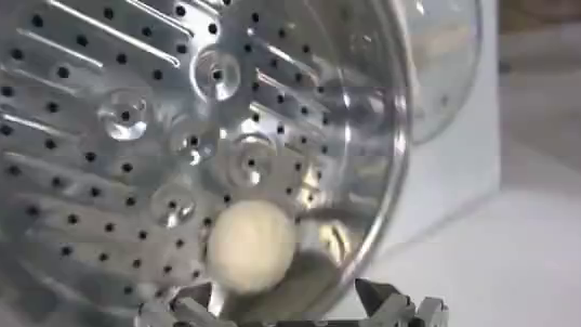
<question>Confirm or deny: the baozi is wider than 30mm. Answer in JSON.</question>
<answer>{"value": true}</answer>
<question>What is the Euclidean distance between the baozi near (252, 246) and the tray near (115, 162)? Use millimetres. Answer in JSON.</question>
<answer>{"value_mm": 115}</answer>
